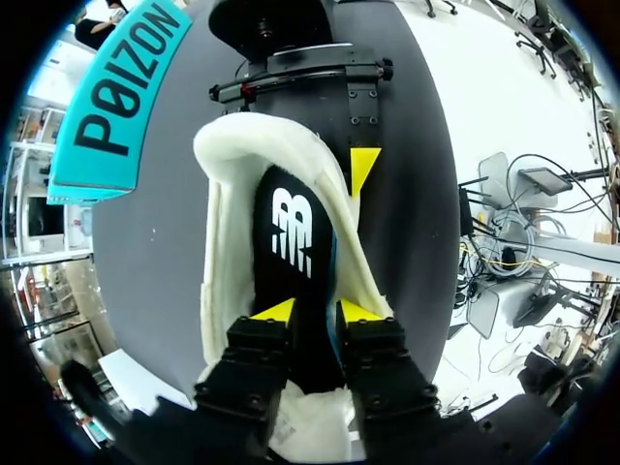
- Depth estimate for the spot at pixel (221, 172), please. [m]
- 0.084 metres
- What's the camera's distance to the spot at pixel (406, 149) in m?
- 0.159 metres
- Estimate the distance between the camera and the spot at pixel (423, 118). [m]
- 0.154 metres
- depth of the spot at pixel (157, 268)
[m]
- 0.214 metres
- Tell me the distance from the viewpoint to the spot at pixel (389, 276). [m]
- 0.165 metres
